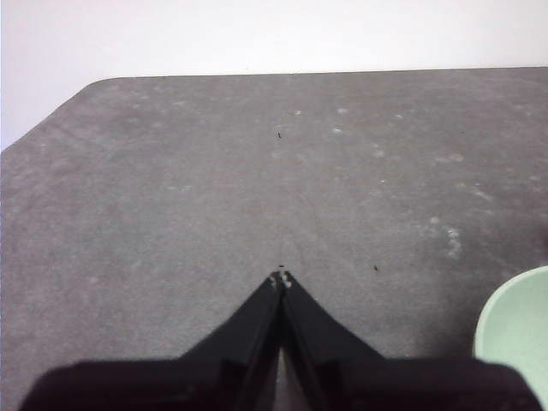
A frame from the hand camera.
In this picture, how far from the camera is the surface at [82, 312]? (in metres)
0.274
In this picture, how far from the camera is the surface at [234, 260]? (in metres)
0.312
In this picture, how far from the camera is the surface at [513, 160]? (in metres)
0.437
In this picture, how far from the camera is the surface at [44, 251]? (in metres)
0.328
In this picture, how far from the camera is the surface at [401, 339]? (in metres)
0.249
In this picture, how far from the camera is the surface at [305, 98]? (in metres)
0.625
